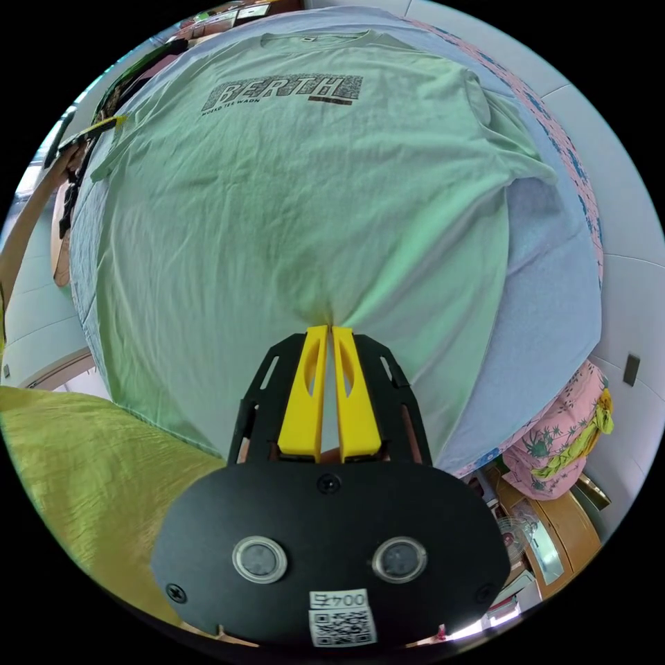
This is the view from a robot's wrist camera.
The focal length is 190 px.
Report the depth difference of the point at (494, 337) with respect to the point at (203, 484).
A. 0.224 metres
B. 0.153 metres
B.
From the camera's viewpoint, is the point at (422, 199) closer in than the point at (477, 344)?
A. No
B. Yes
B.
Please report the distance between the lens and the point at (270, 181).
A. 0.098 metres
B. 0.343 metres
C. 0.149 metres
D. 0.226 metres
C.
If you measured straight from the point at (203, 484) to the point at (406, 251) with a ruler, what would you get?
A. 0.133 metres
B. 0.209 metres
B.
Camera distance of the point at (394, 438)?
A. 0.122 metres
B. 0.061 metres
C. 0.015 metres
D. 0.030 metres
B.
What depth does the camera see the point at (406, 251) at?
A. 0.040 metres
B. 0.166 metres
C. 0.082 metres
B.
